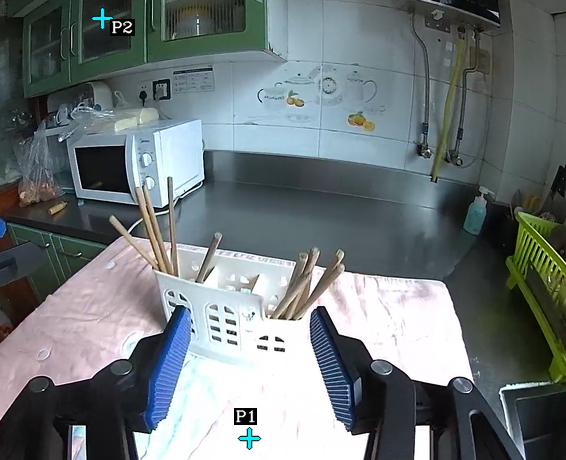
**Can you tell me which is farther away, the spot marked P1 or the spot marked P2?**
spot marked P2

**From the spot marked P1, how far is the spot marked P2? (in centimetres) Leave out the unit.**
117.2

